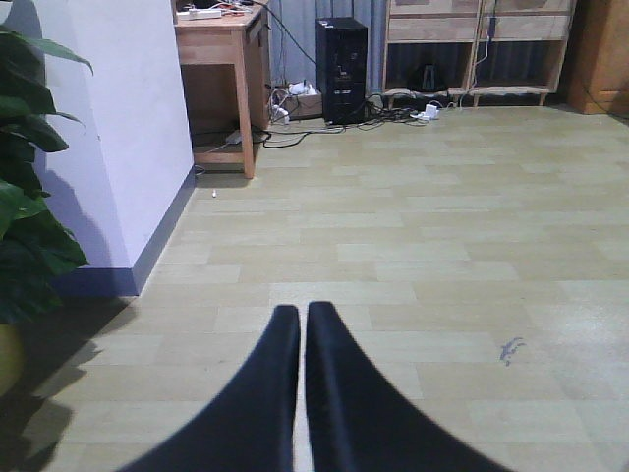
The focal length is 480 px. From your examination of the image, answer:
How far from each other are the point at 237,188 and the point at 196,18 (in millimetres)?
786

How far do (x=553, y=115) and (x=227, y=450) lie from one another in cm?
358.2

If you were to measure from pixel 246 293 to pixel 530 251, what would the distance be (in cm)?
103.7

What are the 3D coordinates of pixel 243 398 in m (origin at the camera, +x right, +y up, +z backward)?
(-0.010, -0.028, -0.076)

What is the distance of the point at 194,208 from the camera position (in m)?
2.149

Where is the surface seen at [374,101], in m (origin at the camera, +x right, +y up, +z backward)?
(0.517, 0.843, -3.565)

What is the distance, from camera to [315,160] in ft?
8.575

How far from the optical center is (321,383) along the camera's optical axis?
0.084m

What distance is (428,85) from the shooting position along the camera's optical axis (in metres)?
3.310

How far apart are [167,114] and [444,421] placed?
1457 millimetres

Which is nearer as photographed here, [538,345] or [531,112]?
[538,345]

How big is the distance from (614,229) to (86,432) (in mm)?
1927

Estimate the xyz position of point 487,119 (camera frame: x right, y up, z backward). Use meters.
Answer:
(1.177, 0.626, -3.138)

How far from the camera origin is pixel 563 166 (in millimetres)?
2450

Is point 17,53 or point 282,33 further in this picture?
point 282,33

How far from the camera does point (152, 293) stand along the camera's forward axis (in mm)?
1620

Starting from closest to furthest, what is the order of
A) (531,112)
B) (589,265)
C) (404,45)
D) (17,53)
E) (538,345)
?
(17,53) → (538,345) → (589,265) → (531,112) → (404,45)

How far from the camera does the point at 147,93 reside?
171.5 centimetres

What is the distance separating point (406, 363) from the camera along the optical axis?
131.9cm

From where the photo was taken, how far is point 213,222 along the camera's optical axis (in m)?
2.035

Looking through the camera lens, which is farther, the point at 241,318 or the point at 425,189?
the point at 425,189

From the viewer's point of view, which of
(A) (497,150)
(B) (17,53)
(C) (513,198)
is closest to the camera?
(B) (17,53)

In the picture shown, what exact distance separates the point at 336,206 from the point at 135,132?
0.910 metres
